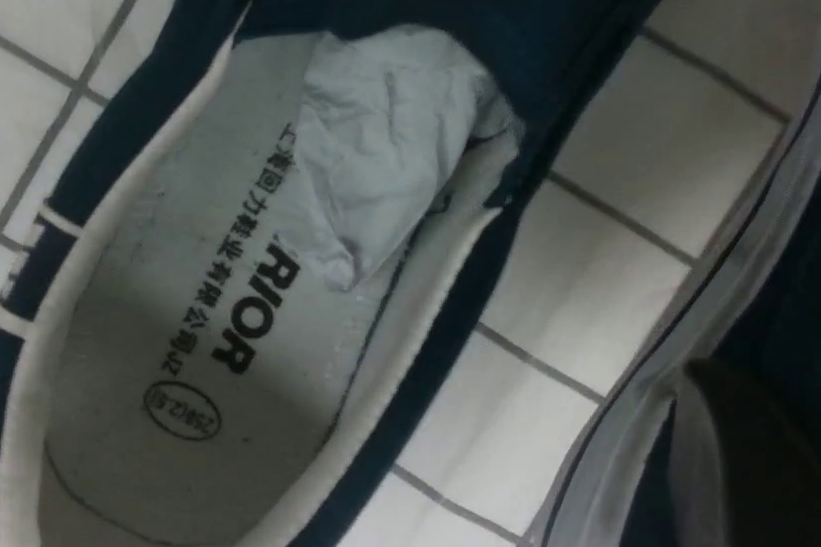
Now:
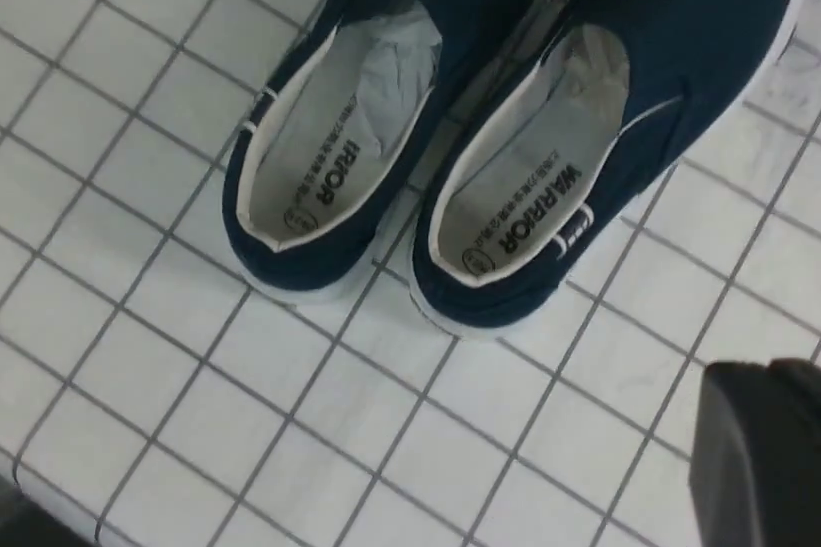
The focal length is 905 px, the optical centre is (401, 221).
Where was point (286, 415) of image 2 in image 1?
out of view
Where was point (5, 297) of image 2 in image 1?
out of view
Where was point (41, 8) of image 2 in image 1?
out of view
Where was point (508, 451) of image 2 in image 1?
out of view
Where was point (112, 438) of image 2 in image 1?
out of view
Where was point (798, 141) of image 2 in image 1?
out of view
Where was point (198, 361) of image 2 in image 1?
out of view
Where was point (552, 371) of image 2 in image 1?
out of view
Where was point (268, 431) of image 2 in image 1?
out of view
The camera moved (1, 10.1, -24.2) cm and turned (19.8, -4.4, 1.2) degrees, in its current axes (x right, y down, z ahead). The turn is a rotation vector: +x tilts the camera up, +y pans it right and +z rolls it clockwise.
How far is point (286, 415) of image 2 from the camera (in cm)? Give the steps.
Match in image 1: out of view, so can't triangulate
Depth ~ 42.3 cm
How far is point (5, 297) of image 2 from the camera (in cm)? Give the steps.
Match in image 1: out of view, so can't triangulate
Depth ~ 44.2 cm
